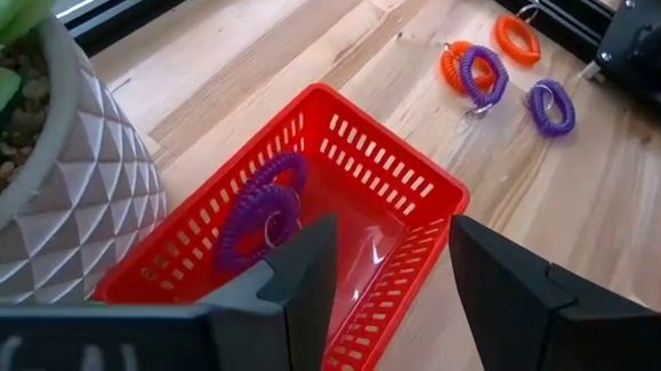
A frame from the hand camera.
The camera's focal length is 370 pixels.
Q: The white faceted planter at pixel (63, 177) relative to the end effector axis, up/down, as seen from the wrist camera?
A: 1.6cm up
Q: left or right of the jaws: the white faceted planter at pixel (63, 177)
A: left
